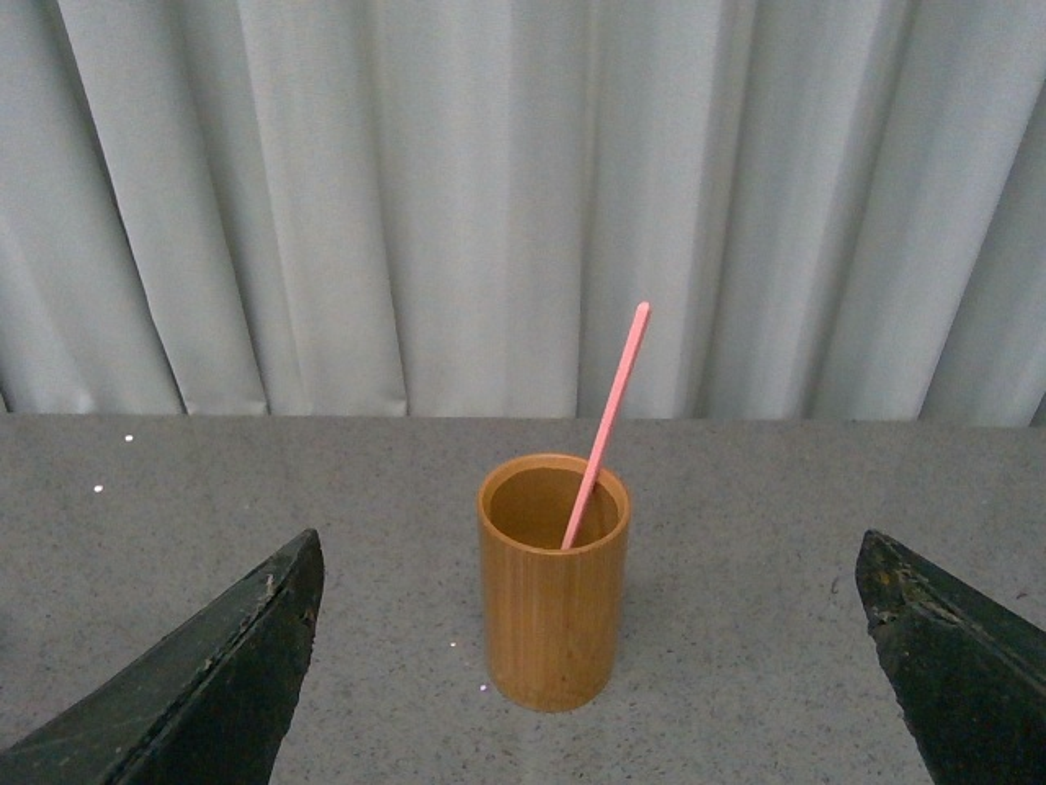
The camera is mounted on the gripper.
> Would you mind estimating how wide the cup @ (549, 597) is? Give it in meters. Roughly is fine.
roughly 0.07 m
